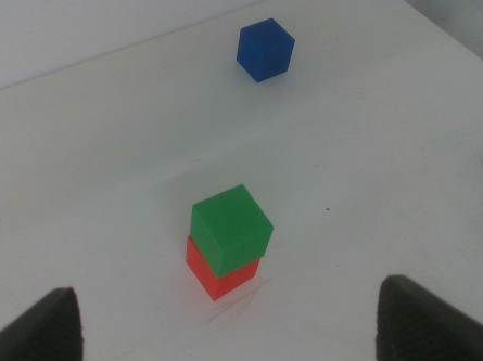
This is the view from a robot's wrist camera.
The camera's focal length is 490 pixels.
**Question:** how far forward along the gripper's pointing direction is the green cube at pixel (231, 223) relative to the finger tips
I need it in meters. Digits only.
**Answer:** 0.257

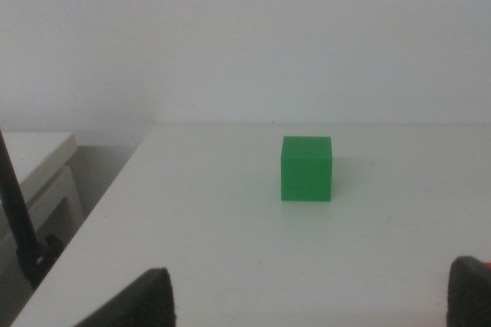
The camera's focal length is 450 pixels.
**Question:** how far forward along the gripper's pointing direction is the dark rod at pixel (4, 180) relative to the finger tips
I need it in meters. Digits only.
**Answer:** 0.288

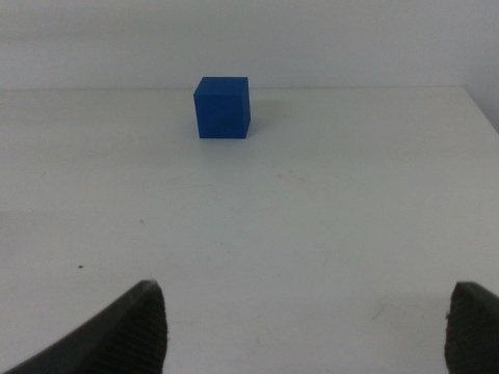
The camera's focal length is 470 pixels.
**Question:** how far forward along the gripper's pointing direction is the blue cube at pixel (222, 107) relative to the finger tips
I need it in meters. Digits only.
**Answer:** 0.395

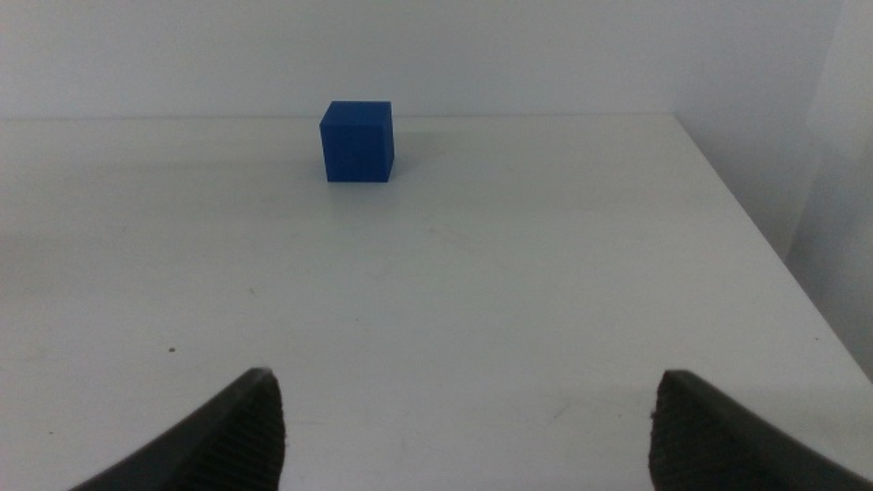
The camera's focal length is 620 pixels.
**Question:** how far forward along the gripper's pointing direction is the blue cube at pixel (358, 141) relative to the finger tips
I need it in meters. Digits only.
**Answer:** 0.395

